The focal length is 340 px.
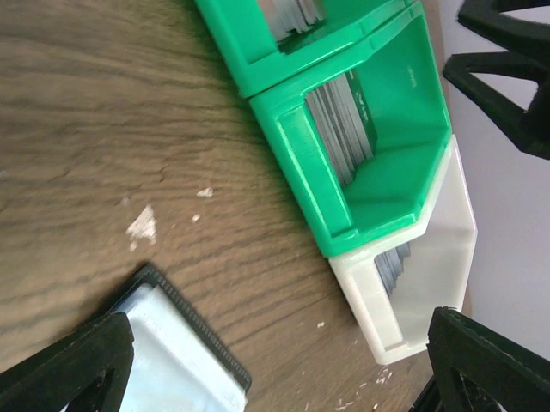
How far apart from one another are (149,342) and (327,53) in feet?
0.57

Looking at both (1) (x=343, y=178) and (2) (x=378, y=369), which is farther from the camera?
(2) (x=378, y=369)

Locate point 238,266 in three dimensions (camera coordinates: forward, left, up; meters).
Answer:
(0.212, 0.025, -0.036)

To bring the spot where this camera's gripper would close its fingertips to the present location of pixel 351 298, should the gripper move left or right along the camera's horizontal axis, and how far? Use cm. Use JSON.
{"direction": "right", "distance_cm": 5.4}

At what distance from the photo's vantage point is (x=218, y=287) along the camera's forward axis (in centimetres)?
19.9

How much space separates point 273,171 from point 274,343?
0.12m

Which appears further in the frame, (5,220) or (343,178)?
(343,178)

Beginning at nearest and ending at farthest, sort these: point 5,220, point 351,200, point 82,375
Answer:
point 82,375, point 5,220, point 351,200

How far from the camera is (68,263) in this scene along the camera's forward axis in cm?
14.1

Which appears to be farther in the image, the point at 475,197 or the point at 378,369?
the point at 475,197

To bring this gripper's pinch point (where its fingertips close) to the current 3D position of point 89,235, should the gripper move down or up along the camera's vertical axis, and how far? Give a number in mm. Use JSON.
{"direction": "up", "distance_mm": 23}

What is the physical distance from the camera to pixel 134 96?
16.9 centimetres

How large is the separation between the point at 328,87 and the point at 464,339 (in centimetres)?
23.3

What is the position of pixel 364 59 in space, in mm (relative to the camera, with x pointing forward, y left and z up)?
(192, -49, 86)

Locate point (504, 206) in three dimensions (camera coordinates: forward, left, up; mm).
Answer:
(620, -421, 5)

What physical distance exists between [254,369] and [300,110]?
16.4 cm

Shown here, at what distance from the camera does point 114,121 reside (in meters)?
0.16

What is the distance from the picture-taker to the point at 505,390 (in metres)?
0.06

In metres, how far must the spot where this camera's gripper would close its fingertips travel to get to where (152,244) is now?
0.10

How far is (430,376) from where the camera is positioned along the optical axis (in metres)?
0.45

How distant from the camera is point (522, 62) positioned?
21.6 centimetres

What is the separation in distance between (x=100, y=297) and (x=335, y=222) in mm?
144

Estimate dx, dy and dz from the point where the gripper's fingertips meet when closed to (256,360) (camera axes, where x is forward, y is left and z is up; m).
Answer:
(0.122, 0.015, -0.063)

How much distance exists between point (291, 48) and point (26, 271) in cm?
17.7

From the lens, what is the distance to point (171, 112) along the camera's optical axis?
0.18 meters

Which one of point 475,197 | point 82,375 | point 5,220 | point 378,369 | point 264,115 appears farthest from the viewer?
point 475,197

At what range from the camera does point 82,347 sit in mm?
72
